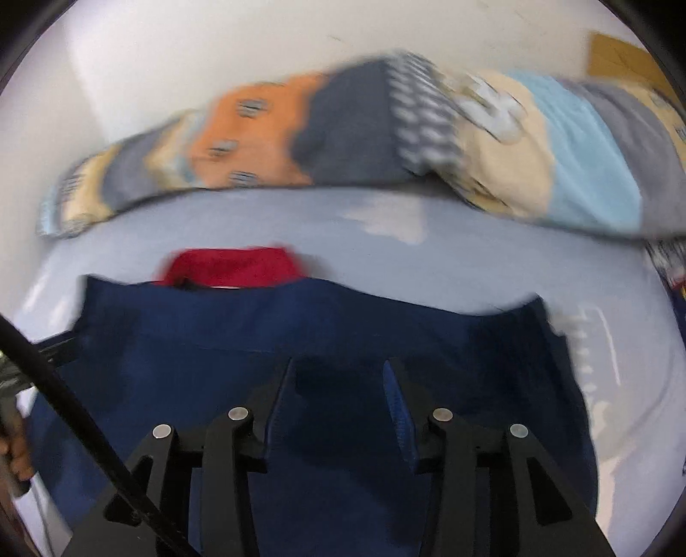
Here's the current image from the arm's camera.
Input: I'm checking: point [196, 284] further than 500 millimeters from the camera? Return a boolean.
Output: False
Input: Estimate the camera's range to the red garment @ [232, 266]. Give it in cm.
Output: 23.4 centimeters.
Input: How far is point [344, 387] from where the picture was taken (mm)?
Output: 148 millimeters.
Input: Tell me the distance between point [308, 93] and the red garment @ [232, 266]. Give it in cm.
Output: 27.4 centimeters.
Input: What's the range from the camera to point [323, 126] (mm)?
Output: 255 millimeters.
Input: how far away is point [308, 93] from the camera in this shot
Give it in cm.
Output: 29.8 centimeters.
